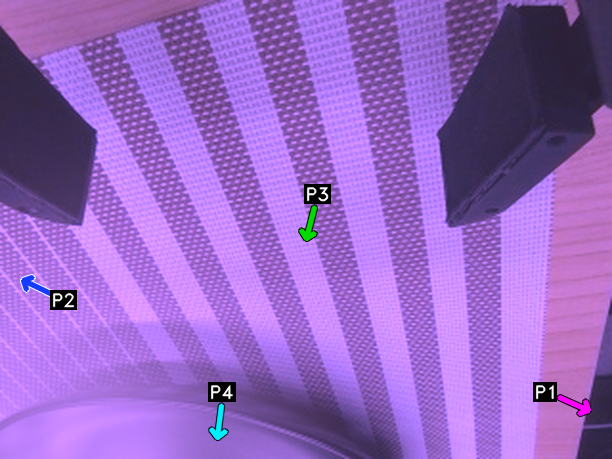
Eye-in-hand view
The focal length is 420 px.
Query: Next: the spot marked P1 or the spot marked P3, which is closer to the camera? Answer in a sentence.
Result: Pretty sure it's the spot marked P3.
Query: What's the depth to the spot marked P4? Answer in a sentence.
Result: I'd estimate 7.8 inches.
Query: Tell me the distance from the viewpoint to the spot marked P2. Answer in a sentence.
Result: The depth is 6.0 inches.
